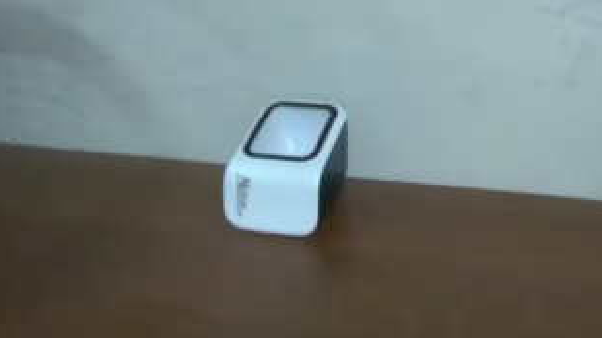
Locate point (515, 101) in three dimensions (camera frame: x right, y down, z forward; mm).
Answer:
(212, -66, 598)

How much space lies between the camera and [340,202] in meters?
0.639

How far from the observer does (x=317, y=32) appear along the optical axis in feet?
2.124

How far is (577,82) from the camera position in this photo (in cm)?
56.9

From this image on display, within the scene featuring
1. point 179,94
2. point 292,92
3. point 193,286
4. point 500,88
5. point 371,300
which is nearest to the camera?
point 371,300

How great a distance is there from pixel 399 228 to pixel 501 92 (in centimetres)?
16.9

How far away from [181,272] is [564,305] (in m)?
0.305

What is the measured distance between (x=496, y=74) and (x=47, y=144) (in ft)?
1.839

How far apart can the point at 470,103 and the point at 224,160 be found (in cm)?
29.3

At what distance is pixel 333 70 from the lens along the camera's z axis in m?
0.658

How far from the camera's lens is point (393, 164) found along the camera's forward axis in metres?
0.672

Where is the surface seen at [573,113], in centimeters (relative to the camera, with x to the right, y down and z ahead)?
(26.5, -5.4, 58.1)

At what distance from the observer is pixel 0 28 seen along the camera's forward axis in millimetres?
792

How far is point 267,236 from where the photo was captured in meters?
0.584

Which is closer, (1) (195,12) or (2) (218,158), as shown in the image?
(1) (195,12)

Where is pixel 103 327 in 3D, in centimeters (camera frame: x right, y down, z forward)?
(-13.8, 11.2, 47.6)

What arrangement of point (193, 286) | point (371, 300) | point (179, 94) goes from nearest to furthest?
point (371, 300) → point (193, 286) → point (179, 94)

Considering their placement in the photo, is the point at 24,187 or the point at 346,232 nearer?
the point at 346,232

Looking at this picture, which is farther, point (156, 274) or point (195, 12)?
point (195, 12)

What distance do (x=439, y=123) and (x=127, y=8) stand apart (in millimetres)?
367

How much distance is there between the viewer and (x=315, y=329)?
1.494 ft

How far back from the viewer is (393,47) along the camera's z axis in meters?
0.624

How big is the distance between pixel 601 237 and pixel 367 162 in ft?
0.829
